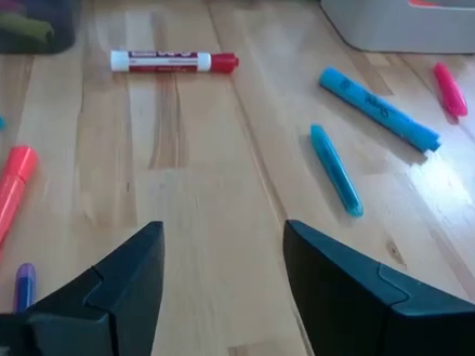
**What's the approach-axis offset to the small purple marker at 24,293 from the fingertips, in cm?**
6.3 cm

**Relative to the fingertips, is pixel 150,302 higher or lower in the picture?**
lower

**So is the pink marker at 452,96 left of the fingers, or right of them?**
right

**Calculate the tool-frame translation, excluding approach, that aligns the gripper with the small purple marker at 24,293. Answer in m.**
left 0.106 m, down 0.072 m

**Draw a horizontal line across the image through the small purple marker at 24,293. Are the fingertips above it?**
yes

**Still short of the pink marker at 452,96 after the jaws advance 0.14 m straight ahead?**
yes

